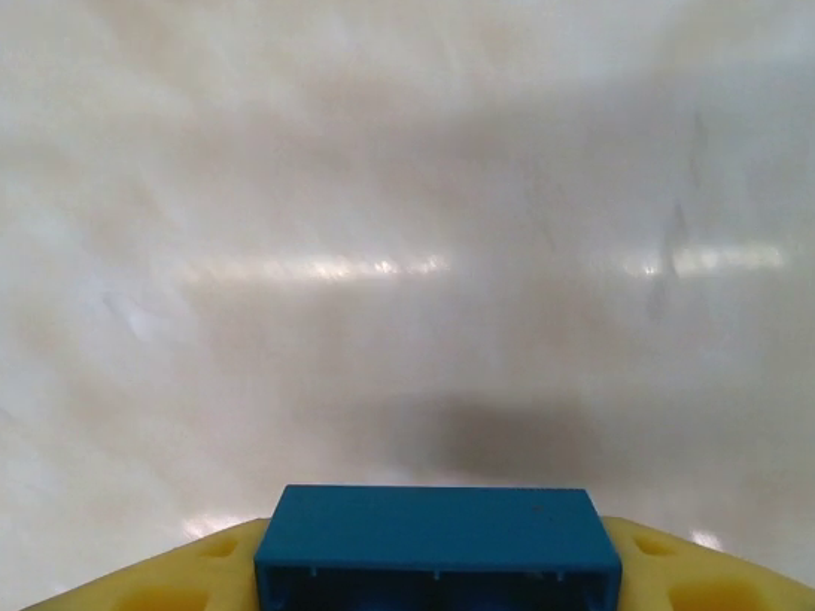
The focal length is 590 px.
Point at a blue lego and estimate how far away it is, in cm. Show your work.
Position in the image: (391, 586)
Opposite edges: (258, 584), (619, 584)
Span in pixels = 619 - 258 = 361 px
Real span ~ 4.4 cm
Depth = focal length * real span / span in pixels = 590 * 4.4 / 361 = 7.2 cm
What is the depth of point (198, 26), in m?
0.12
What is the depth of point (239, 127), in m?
0.12
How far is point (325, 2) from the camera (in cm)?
11.7
